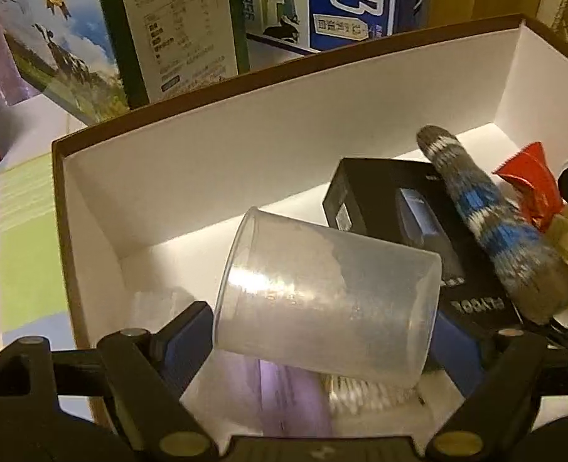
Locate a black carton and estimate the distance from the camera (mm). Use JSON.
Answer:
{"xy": [385, 200], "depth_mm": 269}

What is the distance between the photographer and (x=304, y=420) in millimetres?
228

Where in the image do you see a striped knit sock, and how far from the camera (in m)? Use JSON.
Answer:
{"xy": [492, 213], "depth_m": 0.249}

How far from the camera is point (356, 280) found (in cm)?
14.9

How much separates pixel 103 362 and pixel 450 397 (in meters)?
0.224

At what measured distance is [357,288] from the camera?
0.484 feet

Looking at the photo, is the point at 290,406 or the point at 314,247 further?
the point at 290,406

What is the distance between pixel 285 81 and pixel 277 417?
18.8 centimetres

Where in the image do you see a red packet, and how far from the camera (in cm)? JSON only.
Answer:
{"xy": [530, 175], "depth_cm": 30.6}

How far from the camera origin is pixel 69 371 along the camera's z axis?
3.63 inches

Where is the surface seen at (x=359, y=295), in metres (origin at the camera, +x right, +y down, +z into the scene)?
(0.024, 0.021, 0.147)

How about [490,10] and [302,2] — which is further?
[490,10]

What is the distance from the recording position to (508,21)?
0.962 feet

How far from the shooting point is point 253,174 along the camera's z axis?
0.313 meters

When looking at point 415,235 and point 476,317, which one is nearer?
point 476,317

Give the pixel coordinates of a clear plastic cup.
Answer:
[329, 294]

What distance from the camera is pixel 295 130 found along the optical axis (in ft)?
0.977

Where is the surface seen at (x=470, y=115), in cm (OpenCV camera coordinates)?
(15.5, -9.6, 36.2)

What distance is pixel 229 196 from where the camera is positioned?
0.320 m

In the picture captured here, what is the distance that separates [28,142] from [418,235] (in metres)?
0.377
